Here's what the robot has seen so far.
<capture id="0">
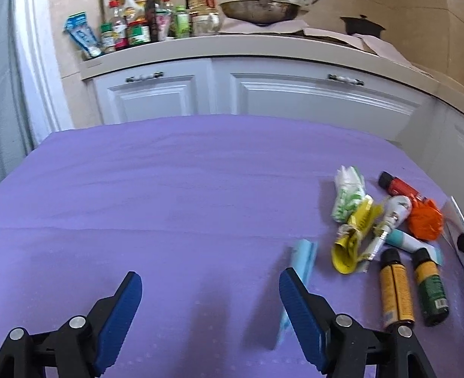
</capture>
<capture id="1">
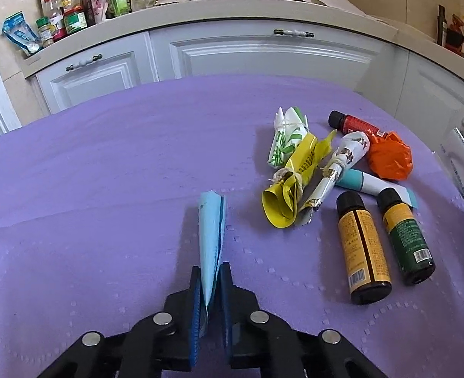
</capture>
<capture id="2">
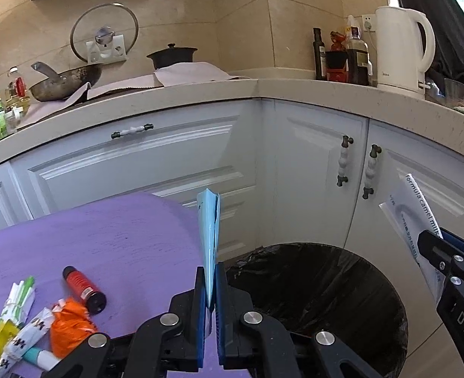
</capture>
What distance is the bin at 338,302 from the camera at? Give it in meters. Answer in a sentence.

Along the camera's viewing axis, the bin at 338,302 is 0.301 m out.

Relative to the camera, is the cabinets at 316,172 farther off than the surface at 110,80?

no

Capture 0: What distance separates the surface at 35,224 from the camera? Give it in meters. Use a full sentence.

The camera's distance to the surface at 35,224 comes out to 0.200 m.

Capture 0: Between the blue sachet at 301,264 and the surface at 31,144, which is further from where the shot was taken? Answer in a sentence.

Of the surface at 31,144 and the blue sachet at 301,264, the one with the larger depth is the surface at 31,144.

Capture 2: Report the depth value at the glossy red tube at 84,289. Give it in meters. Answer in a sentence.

Relative to the camera, the glossy red tube at 84,289 sits at a depth of 0.166 m.

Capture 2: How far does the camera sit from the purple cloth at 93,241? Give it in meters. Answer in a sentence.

The distance from the camera to the purple cloth at 93,241 is 0.260 m.

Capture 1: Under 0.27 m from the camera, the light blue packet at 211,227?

yes

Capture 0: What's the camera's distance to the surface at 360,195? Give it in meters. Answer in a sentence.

The surface at 360,195 appears at a camera distance of 0.198 m.

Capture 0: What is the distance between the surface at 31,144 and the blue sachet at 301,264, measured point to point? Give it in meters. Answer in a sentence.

The segment joining the surface at 31,144 and the blue sachet at 301,264 has a length of 0.606 m.

